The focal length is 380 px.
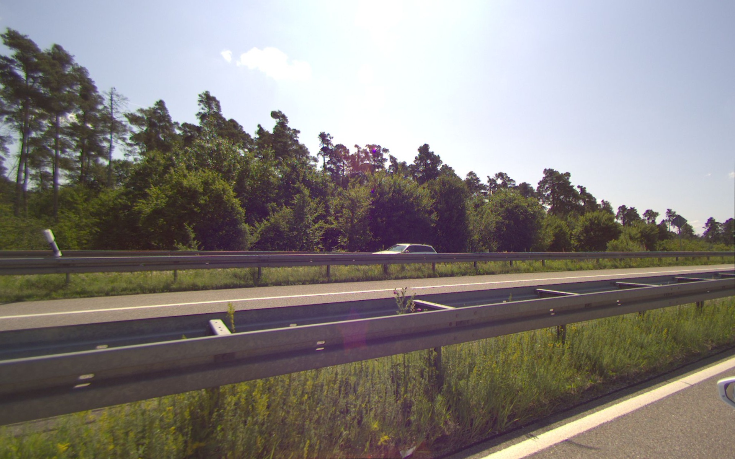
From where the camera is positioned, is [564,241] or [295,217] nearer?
[295,217]

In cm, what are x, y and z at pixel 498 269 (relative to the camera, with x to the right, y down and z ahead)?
(467, 131, 1367)

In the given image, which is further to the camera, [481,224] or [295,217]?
[481,224]

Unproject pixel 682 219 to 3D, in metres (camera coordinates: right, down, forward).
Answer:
(19.09, -0.76, 23.02)

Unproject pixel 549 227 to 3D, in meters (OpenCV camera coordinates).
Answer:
(25.67, -0.73, 53.82)

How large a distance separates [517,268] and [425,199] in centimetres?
1872

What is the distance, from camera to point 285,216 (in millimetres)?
28364

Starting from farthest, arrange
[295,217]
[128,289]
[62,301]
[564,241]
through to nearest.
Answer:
[564,241]
[295,217]
[128,289]
[62,301]

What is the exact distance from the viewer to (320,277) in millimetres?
10319

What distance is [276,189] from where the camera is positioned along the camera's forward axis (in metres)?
34.0

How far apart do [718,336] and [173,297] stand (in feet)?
29.9

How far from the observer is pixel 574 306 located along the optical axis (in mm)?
4243

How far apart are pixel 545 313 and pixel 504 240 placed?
42.7m

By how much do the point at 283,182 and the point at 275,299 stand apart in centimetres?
2968

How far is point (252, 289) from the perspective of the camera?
8.49 metres

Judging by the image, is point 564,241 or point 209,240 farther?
point 564,241

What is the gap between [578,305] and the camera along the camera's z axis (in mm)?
4323

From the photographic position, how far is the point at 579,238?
5841 centimetres

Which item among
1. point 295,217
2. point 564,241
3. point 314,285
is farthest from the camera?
point 564,241

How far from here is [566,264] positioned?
15.8 metres

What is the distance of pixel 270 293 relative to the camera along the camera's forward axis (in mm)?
8036

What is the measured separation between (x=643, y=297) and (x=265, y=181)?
3086 centimetres

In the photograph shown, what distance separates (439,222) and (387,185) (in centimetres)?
614
